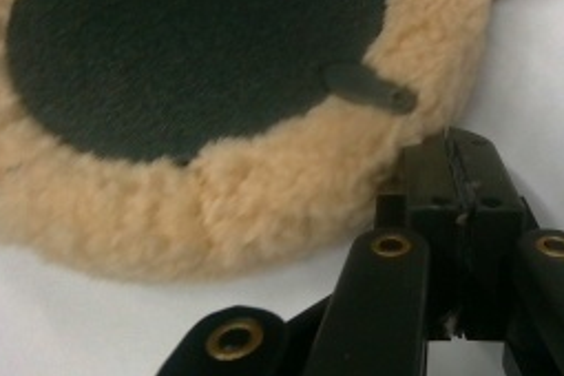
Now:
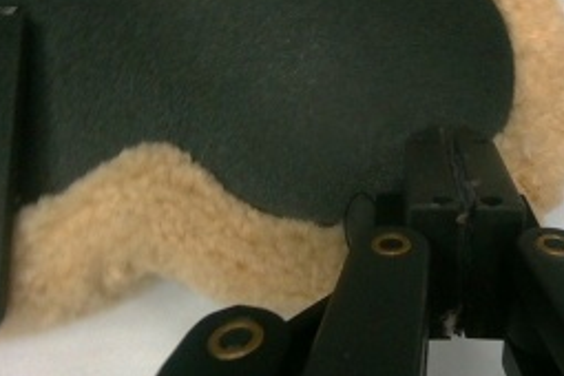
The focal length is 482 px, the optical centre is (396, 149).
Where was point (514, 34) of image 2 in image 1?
out of view
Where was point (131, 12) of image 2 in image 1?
out of view
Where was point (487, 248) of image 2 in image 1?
on the gripper
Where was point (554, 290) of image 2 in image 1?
on the gripper
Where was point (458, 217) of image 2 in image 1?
on the gripper
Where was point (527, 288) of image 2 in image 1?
on the gripper
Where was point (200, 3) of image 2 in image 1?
out of view
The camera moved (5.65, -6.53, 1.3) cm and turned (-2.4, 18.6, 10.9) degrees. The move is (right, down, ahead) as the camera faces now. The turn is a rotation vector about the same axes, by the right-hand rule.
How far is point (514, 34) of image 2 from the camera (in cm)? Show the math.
Same point in image 1: out of view, so can't triangulate
Depth by eye ≈ 14.9 cm
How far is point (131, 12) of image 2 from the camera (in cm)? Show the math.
Same point in image 1: out of view, so can't triangulate
Depth by eye ≈ 11.7 cm
